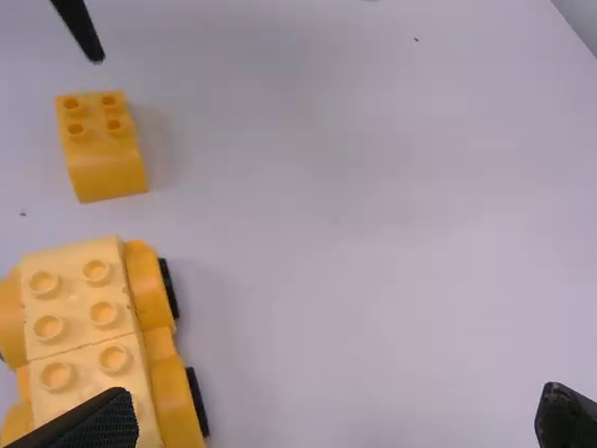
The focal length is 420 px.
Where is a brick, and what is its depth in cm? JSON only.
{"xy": [101, 155], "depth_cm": 19.0}
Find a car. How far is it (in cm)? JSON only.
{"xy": [97, 348], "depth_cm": 13.3}
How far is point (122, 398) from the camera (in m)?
0.090
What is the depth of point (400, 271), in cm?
21.9
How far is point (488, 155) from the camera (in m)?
0.278
